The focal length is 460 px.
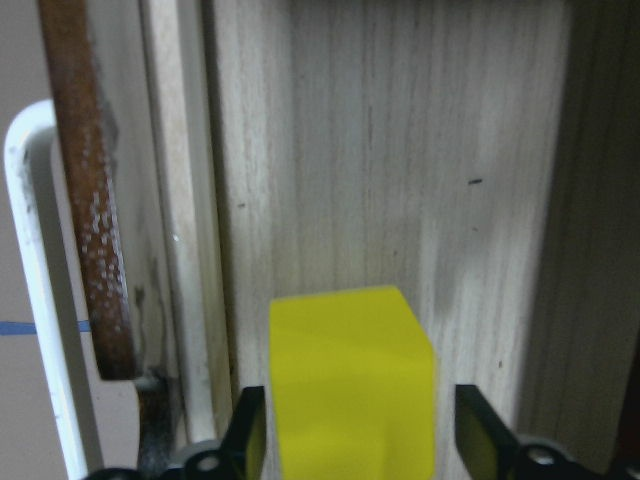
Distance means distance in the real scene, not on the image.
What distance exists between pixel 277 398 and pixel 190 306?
0.122 feet

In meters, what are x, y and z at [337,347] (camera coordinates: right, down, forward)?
(0.004, 0.032, 0.139)

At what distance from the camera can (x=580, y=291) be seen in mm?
192

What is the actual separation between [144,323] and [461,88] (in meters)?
0.130

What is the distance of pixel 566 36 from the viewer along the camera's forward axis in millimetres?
163

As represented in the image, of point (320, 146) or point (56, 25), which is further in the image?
point (320, 146)

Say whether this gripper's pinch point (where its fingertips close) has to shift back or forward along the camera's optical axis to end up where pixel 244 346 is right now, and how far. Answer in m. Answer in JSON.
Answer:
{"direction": "forward", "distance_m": 0.024}

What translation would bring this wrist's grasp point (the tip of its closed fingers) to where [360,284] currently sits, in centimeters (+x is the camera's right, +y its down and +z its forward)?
(0.2, -4.1, 2.1)

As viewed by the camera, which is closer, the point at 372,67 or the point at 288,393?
the point at 288,393

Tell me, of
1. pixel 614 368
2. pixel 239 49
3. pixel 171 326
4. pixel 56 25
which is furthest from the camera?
pixel 614 368

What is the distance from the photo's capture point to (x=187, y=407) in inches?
5.61

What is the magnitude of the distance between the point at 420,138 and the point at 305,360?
0.089 metres

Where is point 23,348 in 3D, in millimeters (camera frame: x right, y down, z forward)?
(-198, 71, 306)

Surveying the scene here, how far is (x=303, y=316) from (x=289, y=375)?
2.9cm

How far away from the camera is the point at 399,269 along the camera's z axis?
18.1 centimetres

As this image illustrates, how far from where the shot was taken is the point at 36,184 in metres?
0.133

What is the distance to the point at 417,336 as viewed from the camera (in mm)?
144

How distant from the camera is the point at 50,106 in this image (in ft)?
0.411

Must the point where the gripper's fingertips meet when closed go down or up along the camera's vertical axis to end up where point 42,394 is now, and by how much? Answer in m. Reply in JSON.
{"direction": "down", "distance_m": 0.047}

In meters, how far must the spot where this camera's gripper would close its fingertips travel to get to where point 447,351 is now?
0.053

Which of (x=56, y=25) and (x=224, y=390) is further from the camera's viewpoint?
(x=224, y=390)

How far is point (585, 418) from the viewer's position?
21.1 cm

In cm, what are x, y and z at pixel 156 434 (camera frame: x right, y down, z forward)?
(-4.8, 5.5, 13.3)

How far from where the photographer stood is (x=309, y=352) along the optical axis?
0.454ft

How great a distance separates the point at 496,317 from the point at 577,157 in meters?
0.070

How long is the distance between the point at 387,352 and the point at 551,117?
0.352 feet

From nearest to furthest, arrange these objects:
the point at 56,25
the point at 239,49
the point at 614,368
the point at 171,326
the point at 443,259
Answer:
the point at 56,25 < the point at 171,326 < the point at 239,49 < the point at 443,259 < the point at 614,368
